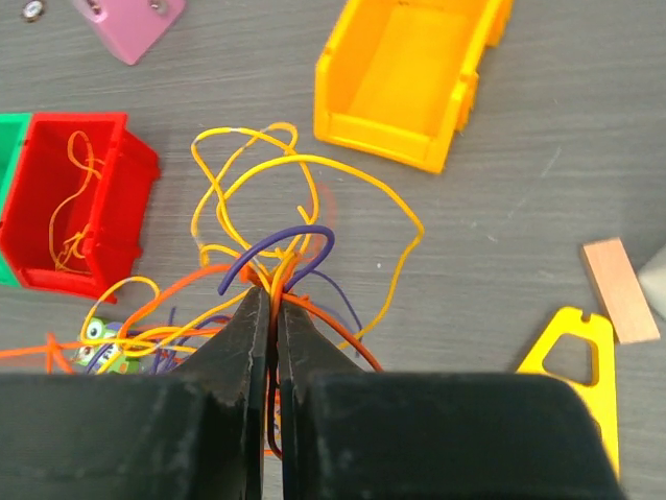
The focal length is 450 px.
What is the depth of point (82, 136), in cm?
46.8
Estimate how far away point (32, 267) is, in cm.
47.8
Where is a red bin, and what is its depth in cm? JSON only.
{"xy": [73, 213], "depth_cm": 51.8}
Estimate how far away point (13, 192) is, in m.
0.450
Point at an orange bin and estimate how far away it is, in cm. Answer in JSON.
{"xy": [396, 79], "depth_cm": 43.5}
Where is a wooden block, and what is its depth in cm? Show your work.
Position in the image: (617, 286)
Endpoints: (598, 241), (640, 341)
Span in pixels = sqrt((640 - 598)^2 + (341 - 241)^2) = 108 px
True span: about 7.6 cm
Depth = focal length * true span / span in pixels = 450 * 7.6 / 108 = 31.7 cm
